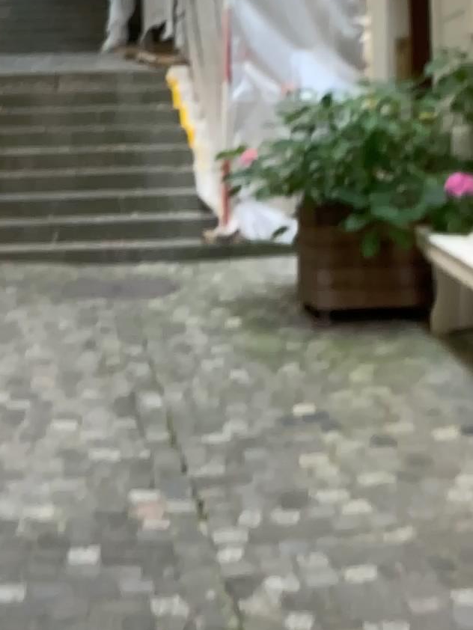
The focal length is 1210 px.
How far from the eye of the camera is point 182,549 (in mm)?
3254

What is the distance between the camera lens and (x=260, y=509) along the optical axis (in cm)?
350

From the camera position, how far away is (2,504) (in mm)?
3526

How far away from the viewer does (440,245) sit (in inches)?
185

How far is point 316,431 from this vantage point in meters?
4.15

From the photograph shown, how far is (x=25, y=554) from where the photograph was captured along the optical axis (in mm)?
3187
